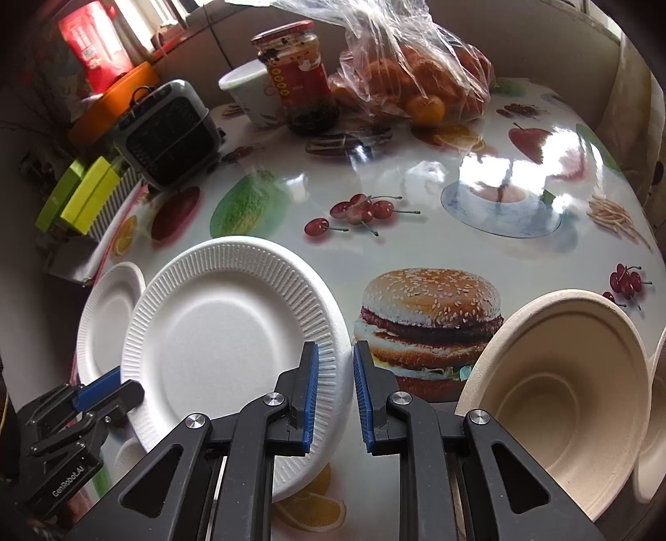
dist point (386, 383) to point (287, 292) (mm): 79
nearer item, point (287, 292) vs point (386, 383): point (386, 383)
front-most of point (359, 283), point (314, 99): point (359, 283)
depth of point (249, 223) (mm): 215
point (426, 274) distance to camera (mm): 157
